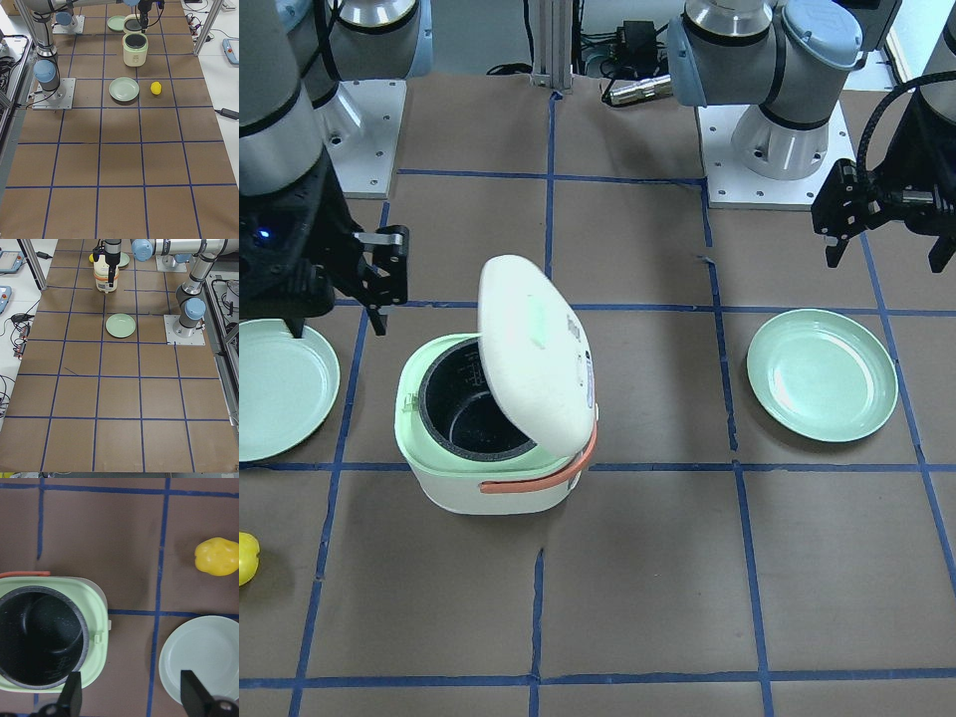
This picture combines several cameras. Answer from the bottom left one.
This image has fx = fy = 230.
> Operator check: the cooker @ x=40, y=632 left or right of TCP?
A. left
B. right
A
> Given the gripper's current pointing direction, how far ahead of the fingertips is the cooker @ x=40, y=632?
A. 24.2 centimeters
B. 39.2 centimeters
A
